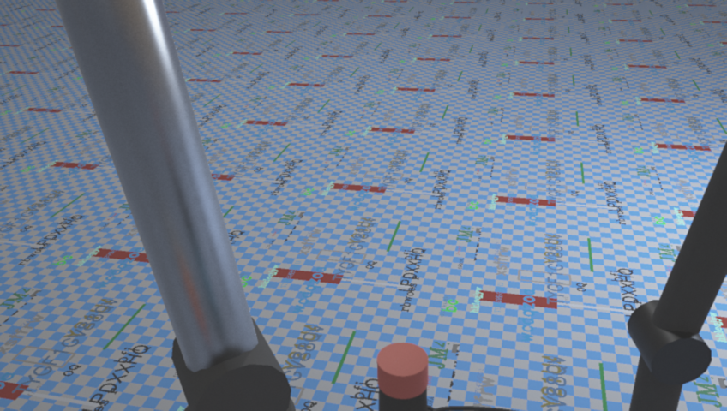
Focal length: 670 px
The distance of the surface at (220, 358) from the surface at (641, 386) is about 396 millimeters.
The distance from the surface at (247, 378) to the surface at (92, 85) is 301 millimeters.
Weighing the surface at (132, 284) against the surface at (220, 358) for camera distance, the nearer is the surface at (220, 358).
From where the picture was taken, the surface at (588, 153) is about 1405 millimeters away.
